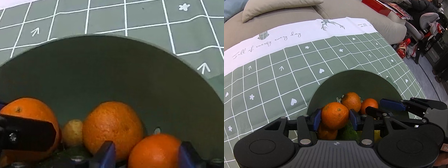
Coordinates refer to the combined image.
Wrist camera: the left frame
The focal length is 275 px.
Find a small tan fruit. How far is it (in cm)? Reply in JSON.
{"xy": [73, 132], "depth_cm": 20.8}
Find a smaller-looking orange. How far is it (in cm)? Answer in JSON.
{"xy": [154, 161], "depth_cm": 17.3}
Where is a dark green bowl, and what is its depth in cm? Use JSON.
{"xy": [97, 63], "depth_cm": 19.8}
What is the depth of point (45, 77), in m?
0.20
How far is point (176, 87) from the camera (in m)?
0.18
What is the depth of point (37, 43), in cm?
30.9
